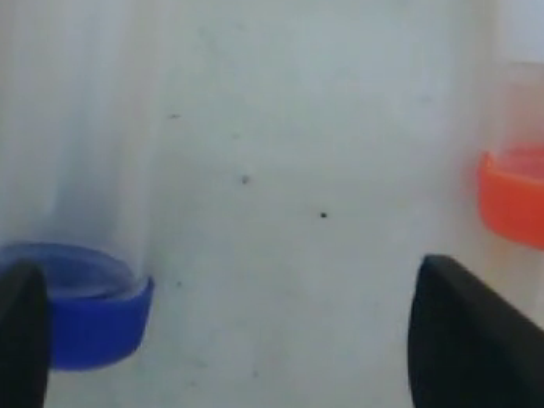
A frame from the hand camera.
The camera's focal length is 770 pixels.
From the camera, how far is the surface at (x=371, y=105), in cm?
The camera is 15.4cm from the surface at (x=371, y=105).
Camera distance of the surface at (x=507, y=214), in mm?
Depth: 147mm.
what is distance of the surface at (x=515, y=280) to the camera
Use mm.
I'd say 162mm.
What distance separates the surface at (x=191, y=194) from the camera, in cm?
15.8cm.
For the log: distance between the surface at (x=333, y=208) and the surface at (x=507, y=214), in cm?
The distance is about 3.3cm.
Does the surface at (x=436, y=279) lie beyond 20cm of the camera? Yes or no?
No
